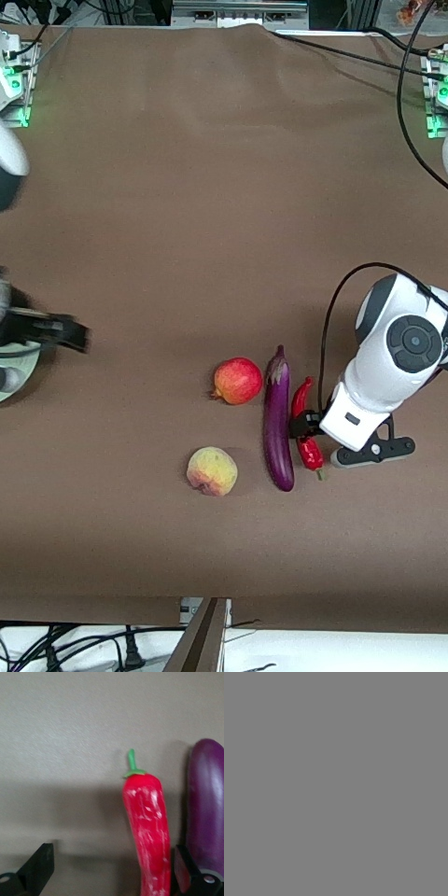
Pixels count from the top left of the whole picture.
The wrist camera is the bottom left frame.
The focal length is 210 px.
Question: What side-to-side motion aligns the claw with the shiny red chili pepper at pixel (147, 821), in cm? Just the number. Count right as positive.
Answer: 2.4

